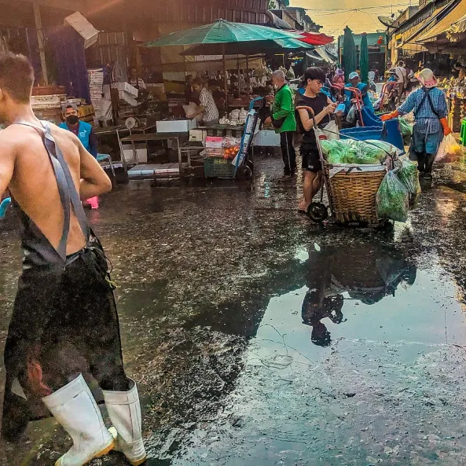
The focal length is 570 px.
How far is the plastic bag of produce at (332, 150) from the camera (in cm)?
655.1
